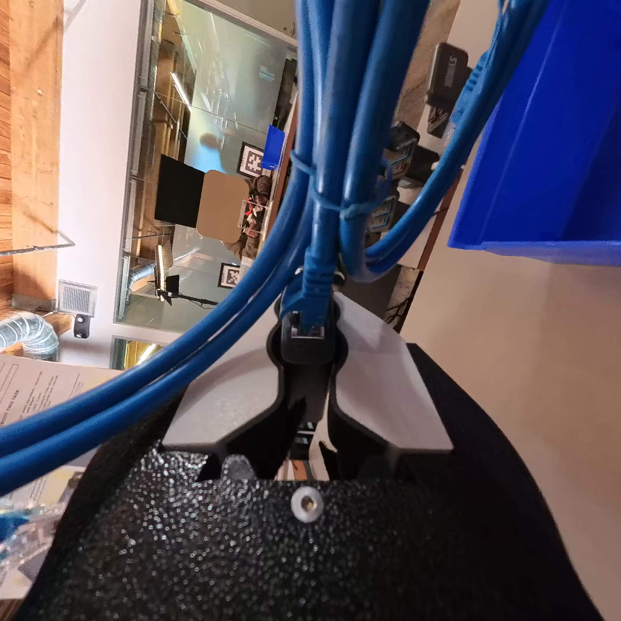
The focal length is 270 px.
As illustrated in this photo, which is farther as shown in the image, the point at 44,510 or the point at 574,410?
the point at 44,510

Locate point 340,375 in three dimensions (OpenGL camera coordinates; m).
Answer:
(0.009, -0.020, -0.081)

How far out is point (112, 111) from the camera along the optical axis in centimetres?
295.8

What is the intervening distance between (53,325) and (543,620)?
4300 millimetres

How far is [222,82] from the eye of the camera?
316.0cm

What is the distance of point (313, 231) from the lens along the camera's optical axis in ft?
0.221

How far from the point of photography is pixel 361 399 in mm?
74

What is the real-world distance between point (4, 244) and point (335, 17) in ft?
14.579

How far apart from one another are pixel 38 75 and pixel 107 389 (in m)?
4.402

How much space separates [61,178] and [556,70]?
13.973ft

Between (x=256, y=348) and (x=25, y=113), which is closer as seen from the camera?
(x=256, y=348)

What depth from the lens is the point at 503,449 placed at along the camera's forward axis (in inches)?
2.47

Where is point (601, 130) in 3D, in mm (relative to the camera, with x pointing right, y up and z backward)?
(243, 150, -236)

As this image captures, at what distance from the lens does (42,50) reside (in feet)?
8.680

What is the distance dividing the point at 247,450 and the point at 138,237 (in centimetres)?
435.2

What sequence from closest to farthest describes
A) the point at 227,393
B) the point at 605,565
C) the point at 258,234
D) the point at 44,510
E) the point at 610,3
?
the point at 227,393
the point at 605,565
the point at 610,3
the point at 44,510
the point at 258,234

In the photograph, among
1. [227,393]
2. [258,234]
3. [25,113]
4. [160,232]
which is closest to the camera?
[227,393]

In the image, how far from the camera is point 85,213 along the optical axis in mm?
3148

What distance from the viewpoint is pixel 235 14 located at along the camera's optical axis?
9.617 feet

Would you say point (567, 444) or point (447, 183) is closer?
point (447, 183)

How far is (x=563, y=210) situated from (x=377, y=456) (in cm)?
30.1

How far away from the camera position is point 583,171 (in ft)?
0.790

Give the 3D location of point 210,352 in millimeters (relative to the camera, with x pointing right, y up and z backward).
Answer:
(-27, -12, -74)
